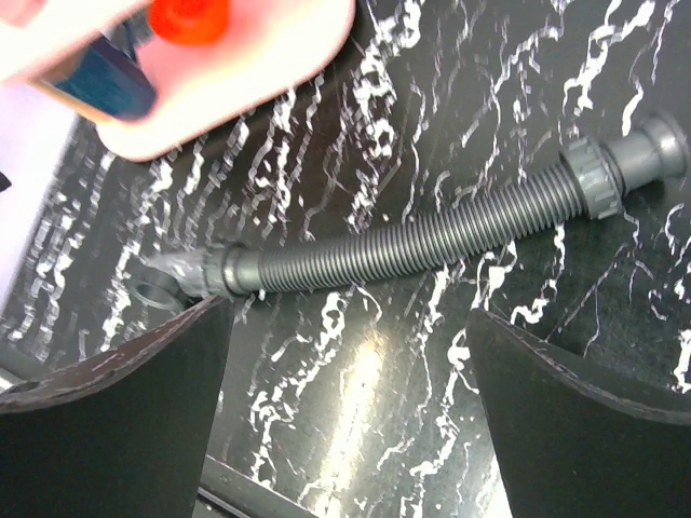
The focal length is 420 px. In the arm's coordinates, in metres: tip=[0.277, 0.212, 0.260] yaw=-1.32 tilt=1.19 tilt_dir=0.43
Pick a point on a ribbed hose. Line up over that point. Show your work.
Ribbed hose: pixel (486, 223)
Spot straight below the gripper: (462, 357)
Error right in the image: about 0.033 m
Error up in the image: about 0.107 m
Image right, in the arm's axes = (cos(yaw), sin(yaw)) = (cos(-1.32), sin(-1.32)) = (0.248, -0.969)
Image up, in the arm's axes = (-sin(yaw), cos(yaw)) = (0.969, 0.248)
Move = error right * image right + error up * image up = 0.033 * (0.248, -0.969) + 0.107 * (0.969, 0.248) = (0.112, -0.005) m
Goal = tip + move = (0.277, 0.212) + (0.112, -0.005) = (0.389, 0.207) m
Length of the move = sqrt(0.112^2 + (-0.005)^2) = 0.112 m
Lined up before the move (within 0.02 m)? 0.112 >= 0.02, so no
